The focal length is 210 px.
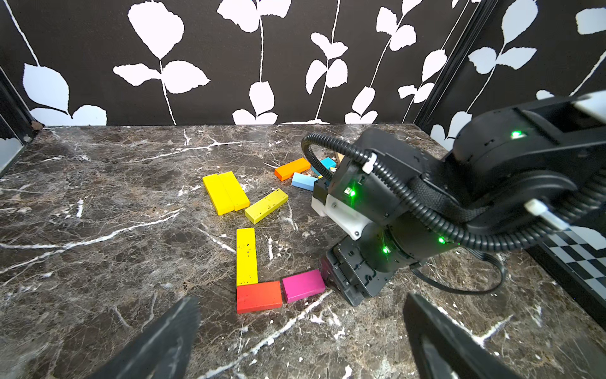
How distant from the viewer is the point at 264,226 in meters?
0.388

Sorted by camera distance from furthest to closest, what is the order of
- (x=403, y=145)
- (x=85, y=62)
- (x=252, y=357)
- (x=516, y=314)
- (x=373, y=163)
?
1. (x=85, y=62)
2. (x=516, y=314)
3. (x=252, y=357)
4. (x=403, y=145)
5. (x=373, y=163)

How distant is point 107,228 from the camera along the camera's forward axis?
1.094ft

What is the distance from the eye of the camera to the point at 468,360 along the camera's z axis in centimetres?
6.0

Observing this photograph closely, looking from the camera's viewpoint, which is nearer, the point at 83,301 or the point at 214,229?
the point at 83,301

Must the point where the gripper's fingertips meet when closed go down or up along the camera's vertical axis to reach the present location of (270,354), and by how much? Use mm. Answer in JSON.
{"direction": "down", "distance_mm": 144}

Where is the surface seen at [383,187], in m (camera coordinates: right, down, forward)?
(0.070, 0.003, 0.174)

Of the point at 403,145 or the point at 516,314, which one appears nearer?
the point at 403,145

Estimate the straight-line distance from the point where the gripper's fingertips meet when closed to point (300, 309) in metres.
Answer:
0.235

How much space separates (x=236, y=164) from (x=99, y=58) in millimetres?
359

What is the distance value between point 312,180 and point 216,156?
232mm

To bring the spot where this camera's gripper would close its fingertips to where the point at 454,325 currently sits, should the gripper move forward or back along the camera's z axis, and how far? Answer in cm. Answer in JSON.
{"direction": "back", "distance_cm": 2.4}

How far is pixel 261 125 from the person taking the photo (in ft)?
2.074

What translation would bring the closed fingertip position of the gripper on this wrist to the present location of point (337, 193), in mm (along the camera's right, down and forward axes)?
(35, -43, 89)

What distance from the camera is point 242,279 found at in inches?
11.81

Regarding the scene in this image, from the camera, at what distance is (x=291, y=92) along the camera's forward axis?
0.648 m

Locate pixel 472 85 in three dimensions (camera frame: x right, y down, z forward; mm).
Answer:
(589, -309, 713)

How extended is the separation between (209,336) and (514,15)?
1019mm

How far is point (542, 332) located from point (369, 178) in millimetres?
437

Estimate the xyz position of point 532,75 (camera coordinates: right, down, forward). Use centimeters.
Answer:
(64.3, -27.6, 57.9)

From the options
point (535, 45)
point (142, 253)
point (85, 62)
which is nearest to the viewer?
point (142, 253)

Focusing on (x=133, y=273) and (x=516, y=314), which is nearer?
(x=133, y=273)

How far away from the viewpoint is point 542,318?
1.165 feet

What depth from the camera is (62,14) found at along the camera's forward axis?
402 mm

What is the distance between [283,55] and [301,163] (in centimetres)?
28.9

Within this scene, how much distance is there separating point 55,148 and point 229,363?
1.708 ft

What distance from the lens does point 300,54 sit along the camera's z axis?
59.0cm
